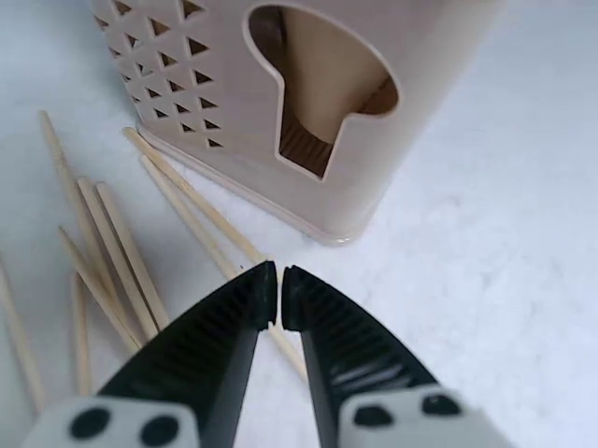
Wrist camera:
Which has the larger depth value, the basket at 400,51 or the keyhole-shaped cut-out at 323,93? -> keyhole-shaped cut-out
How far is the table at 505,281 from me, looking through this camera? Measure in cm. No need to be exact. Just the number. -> 23
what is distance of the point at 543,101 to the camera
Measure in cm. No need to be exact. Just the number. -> 28
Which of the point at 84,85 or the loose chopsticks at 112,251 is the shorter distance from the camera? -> loose chopsticks at 112,251
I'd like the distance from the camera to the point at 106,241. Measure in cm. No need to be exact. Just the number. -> 21
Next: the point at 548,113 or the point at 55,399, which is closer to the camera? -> point at 55,399
